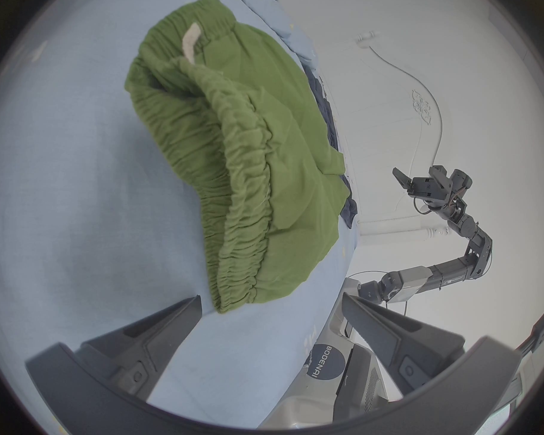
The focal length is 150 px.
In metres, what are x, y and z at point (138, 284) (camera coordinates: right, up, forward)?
(-0.074, -0.037, 0.064)

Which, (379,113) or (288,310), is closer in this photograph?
(288,310)

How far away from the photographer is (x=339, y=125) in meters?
0.827

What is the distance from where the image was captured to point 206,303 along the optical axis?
0.095 m

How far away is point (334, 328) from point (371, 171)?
812 millimetres

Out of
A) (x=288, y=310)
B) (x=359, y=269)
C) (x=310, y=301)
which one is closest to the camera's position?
(x=288, y=310)

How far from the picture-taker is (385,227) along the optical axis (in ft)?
2.462

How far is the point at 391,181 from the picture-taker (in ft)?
2.310

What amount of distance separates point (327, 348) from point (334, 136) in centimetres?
70.4

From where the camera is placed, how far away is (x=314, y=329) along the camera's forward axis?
231 millimetres

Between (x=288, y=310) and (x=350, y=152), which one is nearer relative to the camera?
(x=288, y=310)

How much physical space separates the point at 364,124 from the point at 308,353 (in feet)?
3.466

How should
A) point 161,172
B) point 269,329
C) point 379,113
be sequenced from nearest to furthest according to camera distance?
point 161,172 < point 269,329 < point 379,113

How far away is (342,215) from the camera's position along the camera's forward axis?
497 mm

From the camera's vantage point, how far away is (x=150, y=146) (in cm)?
7.8

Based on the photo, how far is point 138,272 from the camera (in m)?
0.066

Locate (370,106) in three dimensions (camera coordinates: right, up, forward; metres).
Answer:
(0.577, 0.658, 0.699)

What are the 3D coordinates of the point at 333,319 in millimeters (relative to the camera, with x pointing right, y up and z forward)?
(146, -240, 308)

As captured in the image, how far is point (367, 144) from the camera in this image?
75.0 cm

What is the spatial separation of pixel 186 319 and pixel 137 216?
0.063 meters

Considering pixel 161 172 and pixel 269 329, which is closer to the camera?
pixel 161 172

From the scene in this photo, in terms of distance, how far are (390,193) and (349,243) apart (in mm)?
428

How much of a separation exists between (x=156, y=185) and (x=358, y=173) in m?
0.951
